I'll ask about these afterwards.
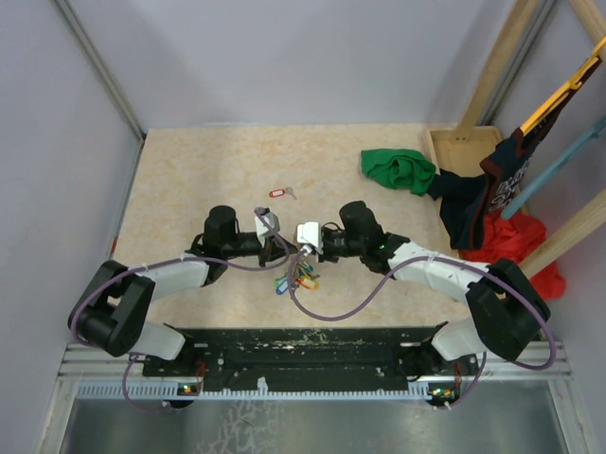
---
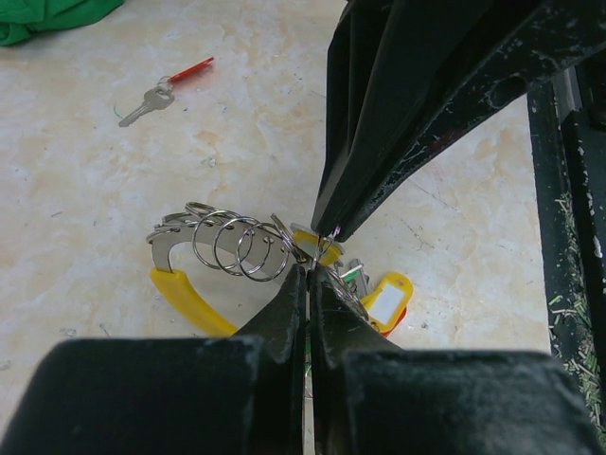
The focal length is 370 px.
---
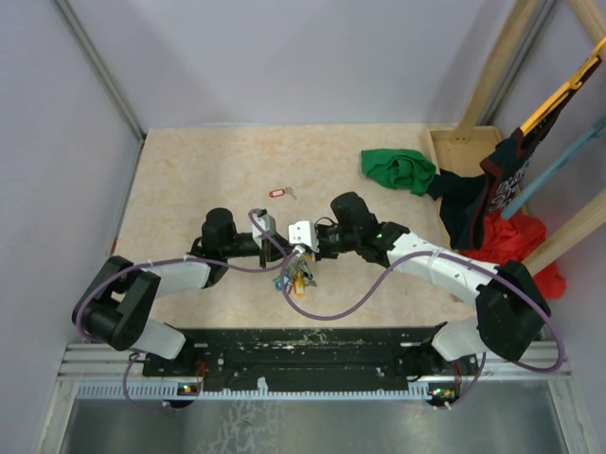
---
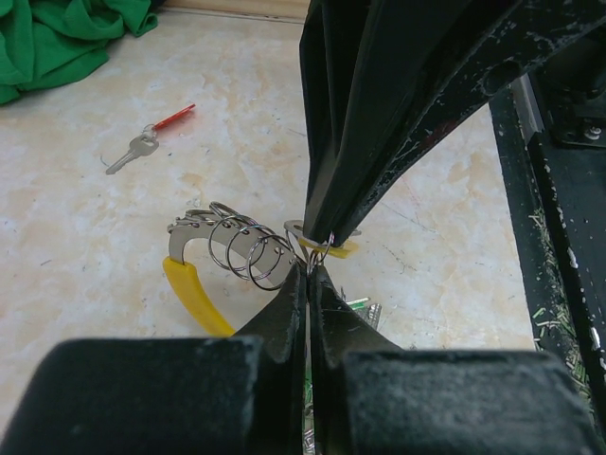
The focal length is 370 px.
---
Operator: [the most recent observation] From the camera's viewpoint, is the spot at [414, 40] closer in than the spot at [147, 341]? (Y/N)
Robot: N
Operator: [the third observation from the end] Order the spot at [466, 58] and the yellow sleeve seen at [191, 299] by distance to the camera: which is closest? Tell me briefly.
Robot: The nearer one is the spot at [466, 58].
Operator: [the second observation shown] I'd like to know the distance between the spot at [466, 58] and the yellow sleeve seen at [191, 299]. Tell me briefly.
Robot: Looks like 15.5 cm.
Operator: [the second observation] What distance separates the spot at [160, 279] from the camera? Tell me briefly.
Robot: 17.4 cm from the camera.
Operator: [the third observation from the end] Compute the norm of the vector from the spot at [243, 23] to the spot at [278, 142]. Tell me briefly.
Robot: roughly 16.2 cm
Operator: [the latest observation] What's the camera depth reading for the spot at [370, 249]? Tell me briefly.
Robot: 28.9 cm or so.
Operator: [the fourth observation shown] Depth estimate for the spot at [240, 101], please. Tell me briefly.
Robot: Somewhere near 37.7 cm.
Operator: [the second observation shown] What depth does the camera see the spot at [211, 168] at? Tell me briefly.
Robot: Looks like 29.5 cm.
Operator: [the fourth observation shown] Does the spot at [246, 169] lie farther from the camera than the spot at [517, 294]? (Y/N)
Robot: Y
